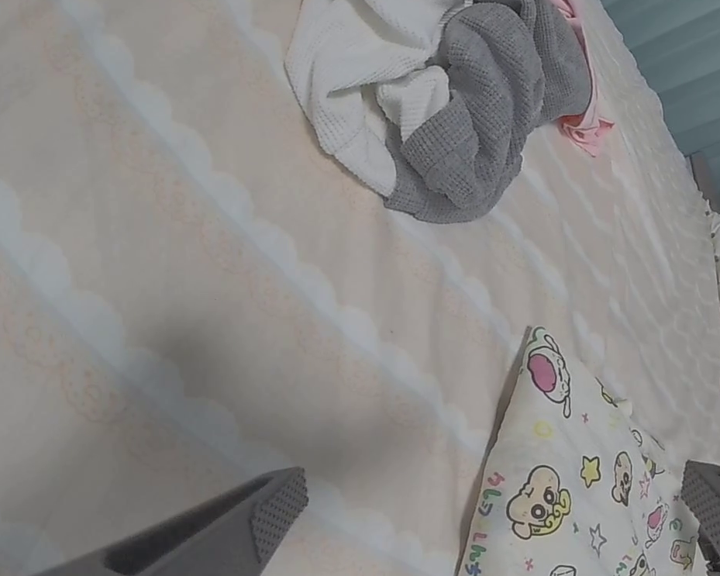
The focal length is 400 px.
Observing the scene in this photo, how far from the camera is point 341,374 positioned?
0.194 meters

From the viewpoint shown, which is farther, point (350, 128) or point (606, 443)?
point (606, 443)

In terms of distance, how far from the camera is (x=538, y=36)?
0.291m

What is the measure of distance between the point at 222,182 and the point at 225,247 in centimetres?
3.0

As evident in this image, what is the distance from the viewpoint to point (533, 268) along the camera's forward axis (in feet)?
0.971

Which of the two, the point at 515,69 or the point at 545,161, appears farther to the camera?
the point at 545,161

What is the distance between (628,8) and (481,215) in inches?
52.82

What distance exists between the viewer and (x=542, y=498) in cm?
19.7

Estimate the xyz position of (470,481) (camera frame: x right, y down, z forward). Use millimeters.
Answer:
(60, 116, 219)

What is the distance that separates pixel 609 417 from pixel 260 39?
34.2cm

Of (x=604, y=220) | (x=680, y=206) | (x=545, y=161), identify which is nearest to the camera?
(x=545, y=161)

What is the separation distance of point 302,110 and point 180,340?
0.440 ft

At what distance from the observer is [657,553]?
27.8 cm

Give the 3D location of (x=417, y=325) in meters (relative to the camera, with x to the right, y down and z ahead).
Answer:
(0.032, 0.022, 0.227)

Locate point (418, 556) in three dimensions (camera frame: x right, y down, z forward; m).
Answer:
(0.022, 0.139, 0.187)

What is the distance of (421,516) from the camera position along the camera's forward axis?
195mm

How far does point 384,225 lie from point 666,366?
1.556 ft

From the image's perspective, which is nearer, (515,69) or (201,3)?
(201,3)

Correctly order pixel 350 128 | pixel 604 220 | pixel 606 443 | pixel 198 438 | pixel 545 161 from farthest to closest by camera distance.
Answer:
pixel 604 220
pixel 545 161
pixel 606 443
pixel 350 128
pixel 198 438

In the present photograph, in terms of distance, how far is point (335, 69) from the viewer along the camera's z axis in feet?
0.656

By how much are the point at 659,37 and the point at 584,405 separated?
1.443 m

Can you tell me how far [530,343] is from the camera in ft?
0.850

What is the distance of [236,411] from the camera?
164 mm
